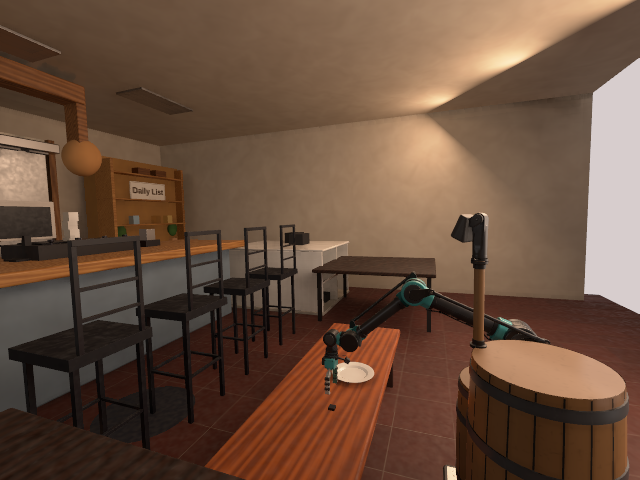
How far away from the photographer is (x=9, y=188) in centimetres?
461.4

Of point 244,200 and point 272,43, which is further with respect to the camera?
point 244,200

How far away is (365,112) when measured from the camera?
5.604 m

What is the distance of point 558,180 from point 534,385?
18.514 ft

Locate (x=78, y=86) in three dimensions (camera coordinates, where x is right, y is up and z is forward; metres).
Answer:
(-3.039, 1.932, 3.937)

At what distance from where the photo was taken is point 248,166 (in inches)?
277.44

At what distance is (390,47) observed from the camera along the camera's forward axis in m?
3.449

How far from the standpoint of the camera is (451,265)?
5.772 m

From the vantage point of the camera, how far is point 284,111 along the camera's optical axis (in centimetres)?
546.5

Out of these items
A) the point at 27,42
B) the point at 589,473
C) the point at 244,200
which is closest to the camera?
the point at 589,473

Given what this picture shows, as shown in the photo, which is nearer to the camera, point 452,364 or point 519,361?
point 519,361

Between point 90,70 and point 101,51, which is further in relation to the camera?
point 90,70

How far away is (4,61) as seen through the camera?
10.683 feet

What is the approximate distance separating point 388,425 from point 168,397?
5.794 ft

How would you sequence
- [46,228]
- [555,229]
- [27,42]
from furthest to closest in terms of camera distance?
[555,229] → [27,42] → [46,228]

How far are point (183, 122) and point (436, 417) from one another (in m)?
6.171

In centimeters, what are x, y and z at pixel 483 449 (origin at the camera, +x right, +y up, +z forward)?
(45.7, -58.6, 87.5)

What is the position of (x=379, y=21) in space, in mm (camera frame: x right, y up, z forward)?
(567, 2083, 2982)

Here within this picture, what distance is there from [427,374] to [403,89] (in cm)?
387.4

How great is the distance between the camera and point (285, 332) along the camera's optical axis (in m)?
3.969

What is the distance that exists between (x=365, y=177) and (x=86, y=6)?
4.607 meters

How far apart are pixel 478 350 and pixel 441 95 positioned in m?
4.866

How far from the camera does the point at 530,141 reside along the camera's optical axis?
5211 millimetres
